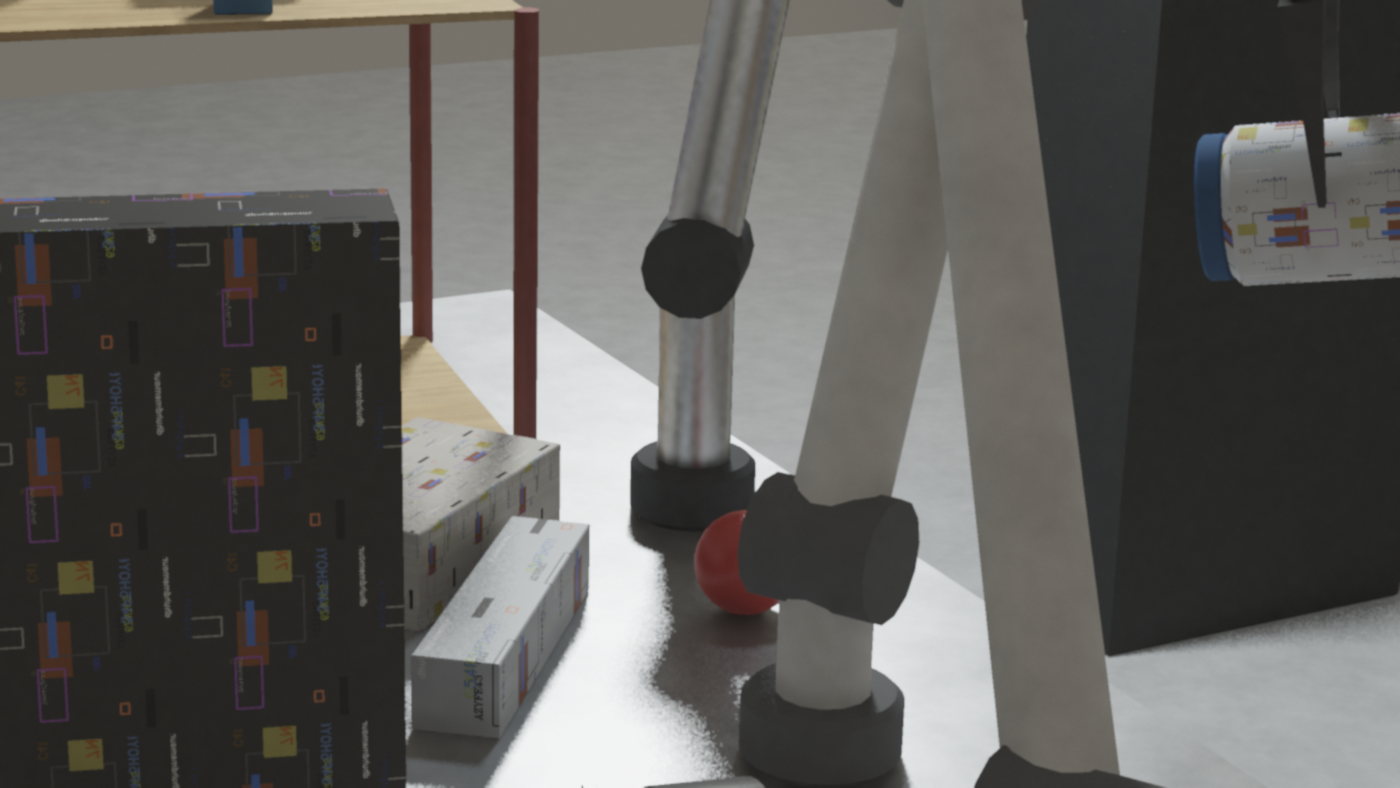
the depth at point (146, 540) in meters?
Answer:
Roughly 1.14 meters.
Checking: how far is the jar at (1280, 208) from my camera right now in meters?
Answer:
1.44 meters.
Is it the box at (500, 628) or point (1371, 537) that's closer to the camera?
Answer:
The box at (500, 628) is in front.
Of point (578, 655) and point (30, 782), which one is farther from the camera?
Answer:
The more distant is point (578, 655).
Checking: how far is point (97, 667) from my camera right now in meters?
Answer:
1.15 meters.
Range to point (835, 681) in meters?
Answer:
Looks like 1.25 meters.
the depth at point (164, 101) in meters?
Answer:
Its depth is about 6.14 meters.
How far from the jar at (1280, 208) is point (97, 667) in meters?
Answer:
Looks like 0.68 meters.
